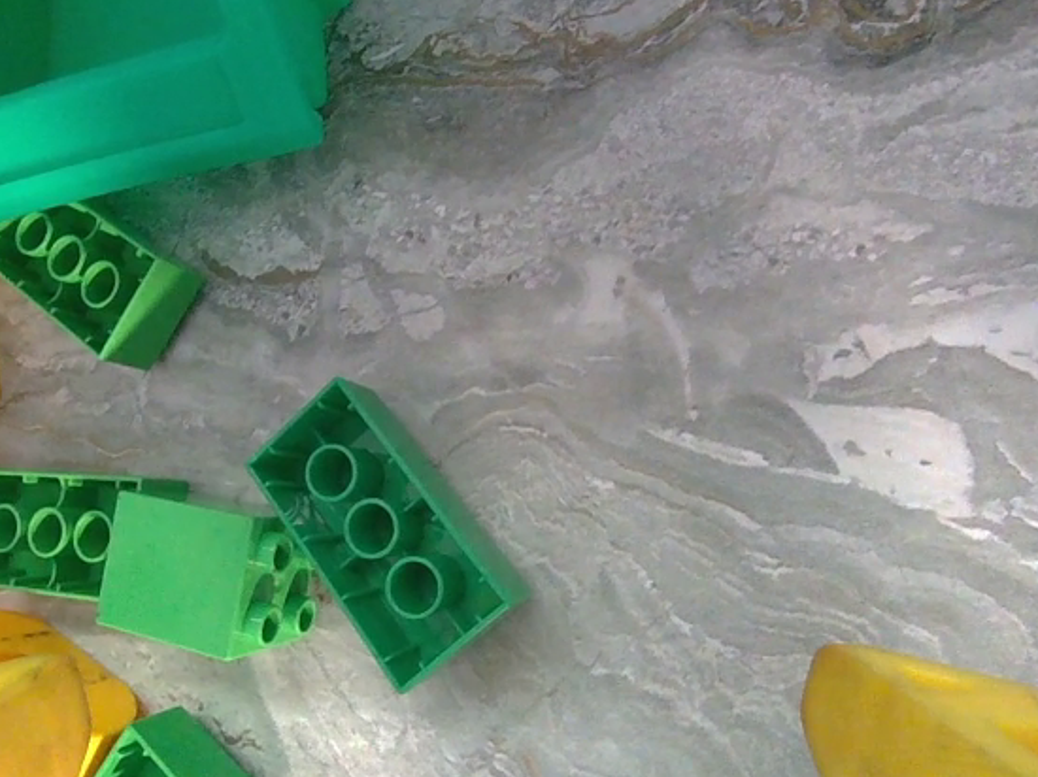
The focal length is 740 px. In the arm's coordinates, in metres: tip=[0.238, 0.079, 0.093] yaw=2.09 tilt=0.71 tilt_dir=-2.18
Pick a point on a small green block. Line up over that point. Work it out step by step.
Small green block: pixel (212, 581)
Going straight down, the gripper lands at: (568, 625)
Gap right in the picture ~ -0.073 m
Gap up in the picture ~ 0.012 m
Picture right, in the arm's axes = (cos(yaw), sin(yaw)) = (cos(2.09), sin(2.09)) = (-0.496, 0.868)
Picture up, in the arm's axes = (-sin(yaw), cos(yaw)) = (-0.868, -0.496)
Move = gap right * picture right + gap up * picture up = -0.073 * (-0.496, 0.868) + 0.012 * (-0.868, -0.496) = (0.026, -0.069) m
Goal = tip + move = (0.238, 0.079) + (0.026, -0.069) = (0.264, 0.010) m
Length of the move = sqrt(0.026**2 + (-0.069)**2) = 0.074 m
Lined up before the move (within 0.02 m)? 0.074 >= 0.02, so no
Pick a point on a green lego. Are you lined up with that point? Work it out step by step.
Green lego: pixel (404, 557)
Going straight down, the gripper lands at: (568, 625)
Gap right in the picture ~ -0.030 m
Gap up in the picture ~ 0.016 m
Picture right, in the arm's axes = (cos(yaw), sin(yaw)) = (cos(2.09), sin(2.09)) = (-0.496, 0.868)
Picture up, in the arm's axes = (-sin(yaw), cos(yaw)) = (-0.868, -0.496)
Move = gap right * picture right + gap up * picture up = -0.030 * (-0.496, 0.868) + 0.016 * (-0.868, -0.496) = (0.001, -0.034) m
Goal = tip + move = (0.238, 0.079) + (0.001, -0.034) = (0.239, 0.045) m
Length of the move = sqrt(0.001**2 + (-0.034)**2) = 0.034 m
Lined up (within 0.02 m)? 0.034 >= 0.02, so no
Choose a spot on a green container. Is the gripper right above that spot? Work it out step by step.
Green container: pixel (148, 91)
Going straight down, the gripper lands at: (568, 625)
Gap right in the picture ~ -0.086 m
Gap up in the picture ~ 0.126 m
Picture right, in the arm's axes = (cos(yaw), sin(yaw)) = (cos(2.09), sin(2.09)) = (-0.496, 0.868)
Picture up, in the arm's axes = (-sin(yaw), cos(yaw)) = (-0.868, -0.496)
Move = gap right * picture right + gap up * picture up = -0.086 * (-0.496, 0.868) + 0.126 * (-0.868, -0.496) = (-0.067, -0.137) m
Goal = tip + move = (0.238, 0.079) + (-0.067, -0.137) = (0.171, -0.058) m
Length of the move = sqrt((-0.067)**2 + (-0.137)**2) = 0.153 m
Lined up (within 0.02 m)? 0.153 >= 0.02, so no
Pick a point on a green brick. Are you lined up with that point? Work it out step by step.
Green brick: pixel (123, 298)
Going straight down, the gripper lands at: (568, 625)
Gap right in the picture ~ -0.113 m
Gap up in the picture ~ 0.085 m
Picture right, in the arm's axes = (cos(yaw), sin(yaw)) = (cos(2.09), sin(2.09)) = (-0.496, 0.868)
Picture up, in the arm's axes = (-sin(yaw), cos(yaw)) = (-0.868, -0.496)
Move = gap right * picture right + gap up * picture up = -0.113 * (-0.496, 0.868) + 0.085 * (-0.868, -0.496) = (-0.018, -0.140) m
Goal = tip + move = (0.238, 0.079) + (-0.018, -0.140) = (0.220, -0.061) m
Length of the move = sqrt((-0.018)**2 + (-0.140)**2) = 0.141 m
Lined up (within 0.02 m)? 0.141 >= 0.02, so no
